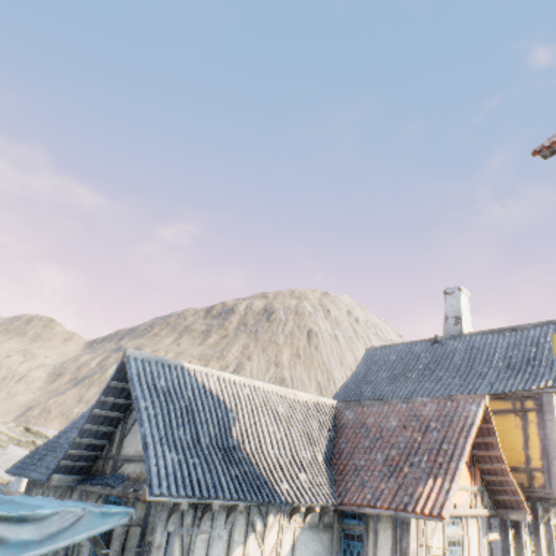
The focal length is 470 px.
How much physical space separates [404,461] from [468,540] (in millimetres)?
3012

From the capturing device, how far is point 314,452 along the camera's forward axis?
13707 millimetres

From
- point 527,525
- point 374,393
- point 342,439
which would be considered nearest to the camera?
point 342,439

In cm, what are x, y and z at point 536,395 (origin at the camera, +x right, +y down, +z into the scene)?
(852, 387, 1456)

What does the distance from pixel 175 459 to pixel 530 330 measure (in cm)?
1386

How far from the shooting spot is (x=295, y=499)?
37.1 ft

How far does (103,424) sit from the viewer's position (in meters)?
12.7

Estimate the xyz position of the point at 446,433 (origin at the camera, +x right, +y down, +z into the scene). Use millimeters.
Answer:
(4560, 4157, 12197)

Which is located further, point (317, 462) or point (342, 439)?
point (342, 439)

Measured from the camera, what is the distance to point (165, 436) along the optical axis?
10696 mm

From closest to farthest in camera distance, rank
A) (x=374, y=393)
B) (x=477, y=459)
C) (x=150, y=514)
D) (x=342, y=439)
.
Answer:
(x=150, y=514), (x=477, y=459), (x=342, y=439), (x=374, y=393)

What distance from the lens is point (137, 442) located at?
11.9 m

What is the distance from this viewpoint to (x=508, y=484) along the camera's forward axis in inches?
513

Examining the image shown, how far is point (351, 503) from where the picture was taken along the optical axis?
11.9 m

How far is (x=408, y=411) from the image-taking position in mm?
13970

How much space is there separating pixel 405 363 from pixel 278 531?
35.1 feet

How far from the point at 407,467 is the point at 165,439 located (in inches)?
240

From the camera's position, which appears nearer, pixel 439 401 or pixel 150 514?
pixel 150 514

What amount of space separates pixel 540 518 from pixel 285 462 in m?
8.58

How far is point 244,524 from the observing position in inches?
430

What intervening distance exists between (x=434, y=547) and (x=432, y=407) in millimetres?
3558

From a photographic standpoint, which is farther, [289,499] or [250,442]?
[250,442]

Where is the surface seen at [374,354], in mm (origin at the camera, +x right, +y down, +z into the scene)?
(4814, 3699, 22451)
